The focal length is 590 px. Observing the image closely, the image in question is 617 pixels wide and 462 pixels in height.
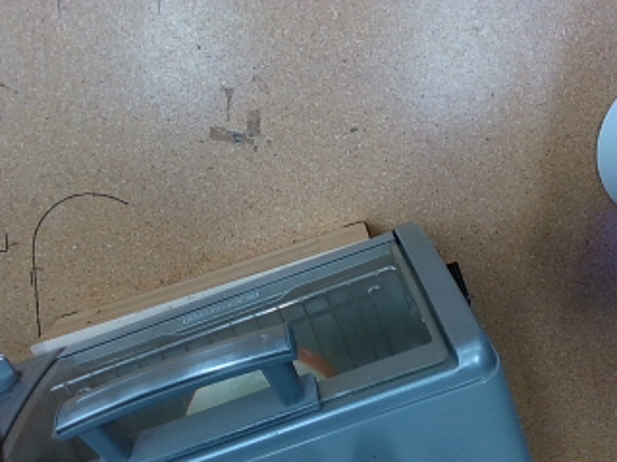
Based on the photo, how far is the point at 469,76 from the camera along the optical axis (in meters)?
0.511

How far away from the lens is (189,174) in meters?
0.531

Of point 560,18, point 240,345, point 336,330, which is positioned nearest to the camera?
point 240,345

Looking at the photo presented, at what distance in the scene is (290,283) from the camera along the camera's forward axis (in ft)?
1.478

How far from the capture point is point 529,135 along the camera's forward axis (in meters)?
0.523

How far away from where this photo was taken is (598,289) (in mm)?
556

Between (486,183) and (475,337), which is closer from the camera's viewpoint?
(475,337)

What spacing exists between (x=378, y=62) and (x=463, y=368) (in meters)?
0.296

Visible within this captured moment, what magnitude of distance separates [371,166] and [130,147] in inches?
8.47

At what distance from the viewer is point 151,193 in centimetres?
53.5

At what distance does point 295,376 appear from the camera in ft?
1.029

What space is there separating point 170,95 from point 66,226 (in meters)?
0.155

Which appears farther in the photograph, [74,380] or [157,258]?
[157,258]

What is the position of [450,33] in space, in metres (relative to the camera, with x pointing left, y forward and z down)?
(-0.112, 0.504, -0.167)

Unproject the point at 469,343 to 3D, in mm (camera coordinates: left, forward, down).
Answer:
(-80, 312, 60)

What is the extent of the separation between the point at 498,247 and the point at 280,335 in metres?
0.311

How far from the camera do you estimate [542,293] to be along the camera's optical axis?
1.828ft

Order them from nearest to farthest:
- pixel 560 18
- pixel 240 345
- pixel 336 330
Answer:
pixel 240 345 → pixel 336 330 → pixel 560 18

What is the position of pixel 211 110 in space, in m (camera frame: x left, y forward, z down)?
(0.094, 0.518, -0.105)

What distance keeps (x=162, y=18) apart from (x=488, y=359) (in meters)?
0.382

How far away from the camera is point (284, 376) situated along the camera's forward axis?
0.307 metres

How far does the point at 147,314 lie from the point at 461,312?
0.273 meters

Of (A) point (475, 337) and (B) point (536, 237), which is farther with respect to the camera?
(B) point (536, 237)
